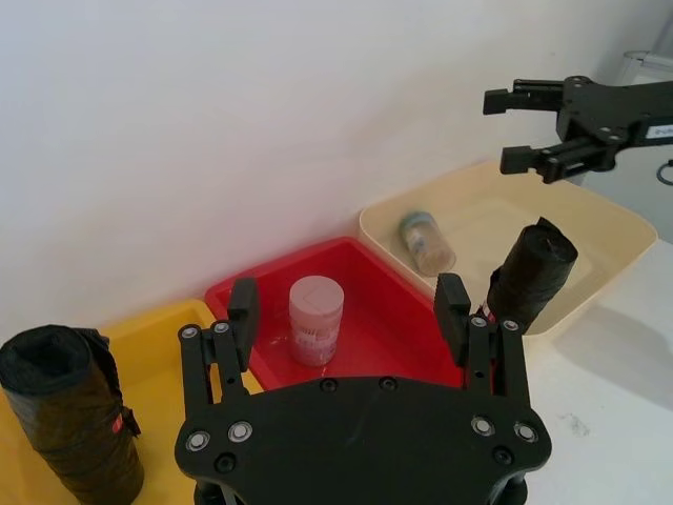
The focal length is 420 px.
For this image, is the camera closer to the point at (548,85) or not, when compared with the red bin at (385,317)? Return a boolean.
true

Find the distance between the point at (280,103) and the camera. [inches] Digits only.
13.9

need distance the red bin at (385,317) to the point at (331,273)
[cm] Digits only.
7.9

